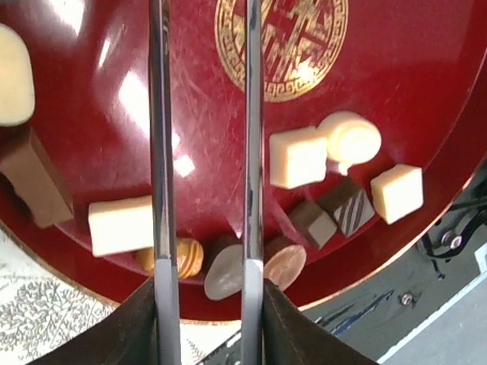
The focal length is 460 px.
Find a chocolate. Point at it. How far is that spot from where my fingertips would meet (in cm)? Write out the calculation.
Where the fingertips would meet: pixel (210, 282), depth: about 14.9 cm
Chocolate: pixel (27, 168), depth: about 17.4 cm
Forward = object depth - fingertip depth = 17.4 - 14.9 = 2.5 cm
Right of the fingertips: about -7.0 cm
Down from the fingertips: about -4.0 cm
Distance = sqrt(forward^2 + right^2 + down^2) = sqrt(2.5^2 + (-7.0)^2 + (-4.0)^2) = 8.4 cm
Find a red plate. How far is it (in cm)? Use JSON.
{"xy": [409, 54], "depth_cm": 24.6}
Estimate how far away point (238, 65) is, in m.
0.211
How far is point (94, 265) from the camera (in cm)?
21.0
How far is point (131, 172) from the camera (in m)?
0.213
